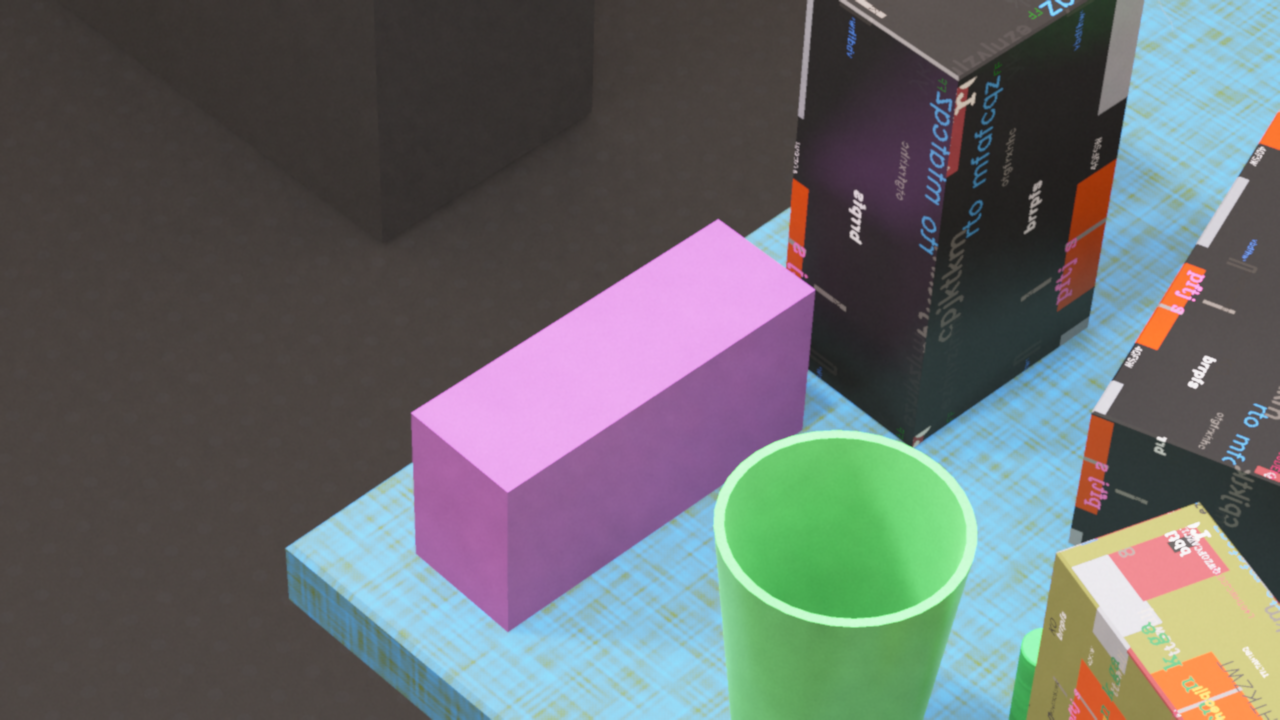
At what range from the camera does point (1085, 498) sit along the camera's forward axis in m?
1.10

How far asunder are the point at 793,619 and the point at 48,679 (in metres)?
1.19

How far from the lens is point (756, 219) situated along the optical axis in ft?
7.79

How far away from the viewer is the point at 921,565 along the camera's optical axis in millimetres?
1006

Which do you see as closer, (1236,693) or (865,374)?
(1236,693)

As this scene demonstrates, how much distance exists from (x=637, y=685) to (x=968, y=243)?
0.595 feet

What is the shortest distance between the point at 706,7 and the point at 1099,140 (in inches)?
56.79

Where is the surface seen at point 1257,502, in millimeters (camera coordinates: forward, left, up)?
(1060, -198, -46)

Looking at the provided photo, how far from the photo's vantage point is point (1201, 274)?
111.7 cm

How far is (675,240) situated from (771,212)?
0.08 m

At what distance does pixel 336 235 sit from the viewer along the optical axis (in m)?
2.35

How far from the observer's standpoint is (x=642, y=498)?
3.598 ft

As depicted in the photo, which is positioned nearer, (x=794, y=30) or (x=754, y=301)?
(x=754, y=301)

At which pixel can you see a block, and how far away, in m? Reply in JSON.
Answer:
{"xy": [609, 422], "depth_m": 1.056}

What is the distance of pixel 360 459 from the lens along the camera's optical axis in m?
2.20

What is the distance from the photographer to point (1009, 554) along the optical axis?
1.11m

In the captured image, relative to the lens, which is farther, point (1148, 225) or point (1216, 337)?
point (1148, 225)

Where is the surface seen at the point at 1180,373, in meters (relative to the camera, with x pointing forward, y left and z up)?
(1.084, -0.177, -0.004)
